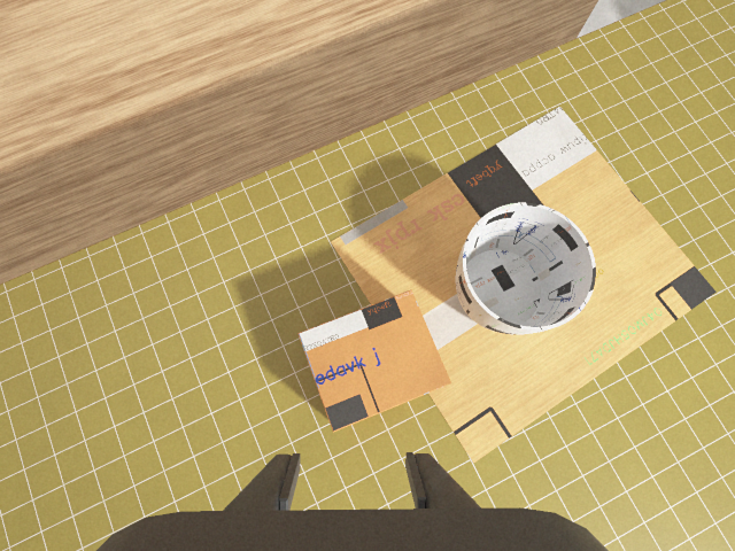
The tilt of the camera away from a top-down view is 15°.
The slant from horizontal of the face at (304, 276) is 0°.
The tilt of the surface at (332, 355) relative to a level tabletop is 0°.
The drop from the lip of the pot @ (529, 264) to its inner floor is 0.08 meters.
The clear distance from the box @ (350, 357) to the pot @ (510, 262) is 0.04 meters.
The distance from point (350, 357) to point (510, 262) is 0.19 meters.
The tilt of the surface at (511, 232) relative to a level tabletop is 81°.
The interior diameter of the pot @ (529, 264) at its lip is 0.10 meters.
